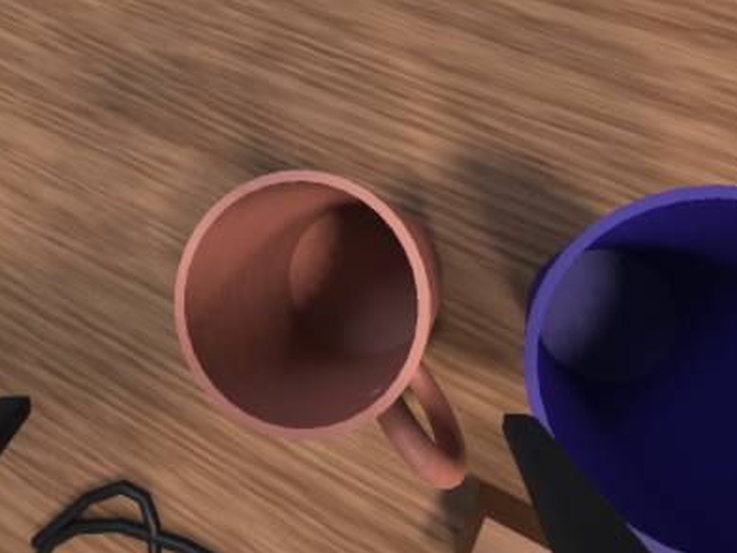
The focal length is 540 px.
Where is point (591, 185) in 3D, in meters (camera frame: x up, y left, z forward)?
(0.040, -0.094, 0.235)

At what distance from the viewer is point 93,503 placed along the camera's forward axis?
0.907ft

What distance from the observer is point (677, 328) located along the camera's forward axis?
0.752 feet

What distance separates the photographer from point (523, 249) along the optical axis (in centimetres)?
24.1

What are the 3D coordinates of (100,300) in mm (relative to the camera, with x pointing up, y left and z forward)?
(-11, 138, 276)

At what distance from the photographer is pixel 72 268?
10.95 inches

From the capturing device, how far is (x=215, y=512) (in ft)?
0.89

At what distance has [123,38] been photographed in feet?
0.87

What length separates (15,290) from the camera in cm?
28.4

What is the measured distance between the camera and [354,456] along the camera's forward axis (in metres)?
0.26

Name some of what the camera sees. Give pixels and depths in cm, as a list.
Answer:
- mug (318, 316): 25.4 cm
